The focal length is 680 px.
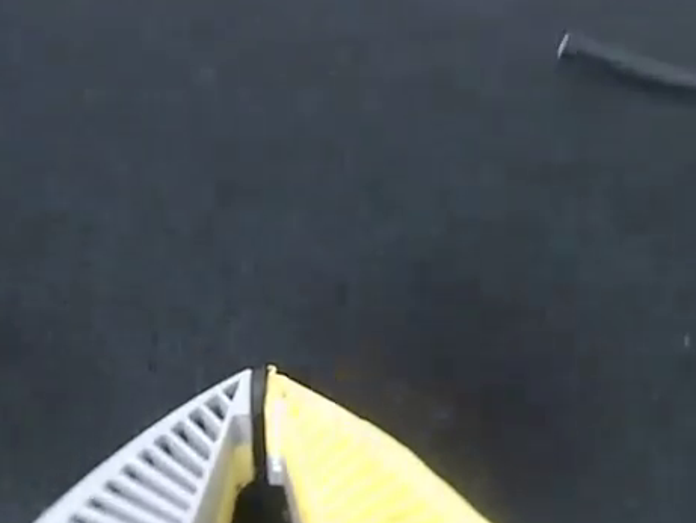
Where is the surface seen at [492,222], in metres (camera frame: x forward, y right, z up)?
(0.168, 0.035, 0.009)

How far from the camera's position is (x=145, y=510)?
90 mm

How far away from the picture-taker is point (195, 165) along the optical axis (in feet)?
0.559

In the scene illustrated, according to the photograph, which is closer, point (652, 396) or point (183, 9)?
point (652, 396)

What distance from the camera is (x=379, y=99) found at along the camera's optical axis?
19.4 centimetres

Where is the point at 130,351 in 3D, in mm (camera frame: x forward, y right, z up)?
(134, -44, -18)

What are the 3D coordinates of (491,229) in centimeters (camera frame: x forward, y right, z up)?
(16.7, 3.4, 0.8)

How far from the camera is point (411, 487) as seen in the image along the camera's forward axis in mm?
96

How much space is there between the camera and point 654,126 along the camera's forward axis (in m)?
0.198

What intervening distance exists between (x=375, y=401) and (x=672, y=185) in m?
0.104

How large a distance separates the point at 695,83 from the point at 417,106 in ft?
0.277

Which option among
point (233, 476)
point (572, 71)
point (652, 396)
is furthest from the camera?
point (572, 71)

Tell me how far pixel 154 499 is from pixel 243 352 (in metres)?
0.048

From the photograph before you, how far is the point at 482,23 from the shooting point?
222 millimetres

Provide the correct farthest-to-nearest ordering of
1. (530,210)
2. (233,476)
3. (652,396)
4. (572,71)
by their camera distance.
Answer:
(572,71) → (530,210) → (652,396) → (233,476)

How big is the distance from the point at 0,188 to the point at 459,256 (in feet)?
0.359

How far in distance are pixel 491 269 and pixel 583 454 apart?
46 mm

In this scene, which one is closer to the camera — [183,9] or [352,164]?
[352,164]

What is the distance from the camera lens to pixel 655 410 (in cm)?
13.8

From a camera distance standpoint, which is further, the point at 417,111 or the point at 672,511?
the point at 417,111

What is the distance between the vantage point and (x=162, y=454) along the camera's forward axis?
100mm

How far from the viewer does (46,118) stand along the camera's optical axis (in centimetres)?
17.5

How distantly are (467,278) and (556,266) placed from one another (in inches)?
0.86
